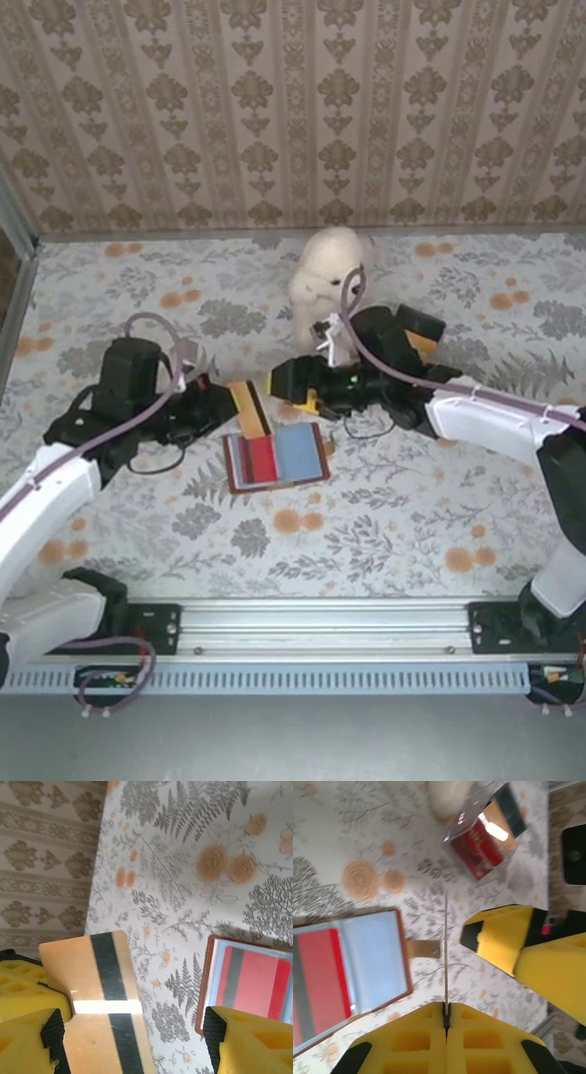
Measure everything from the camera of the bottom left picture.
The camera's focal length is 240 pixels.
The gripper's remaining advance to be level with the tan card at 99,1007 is 2.4 cm.
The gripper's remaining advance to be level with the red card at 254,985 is 8.5 cm.
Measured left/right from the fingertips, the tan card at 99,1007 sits 1.7 cm to the left.
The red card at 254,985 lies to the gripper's right.
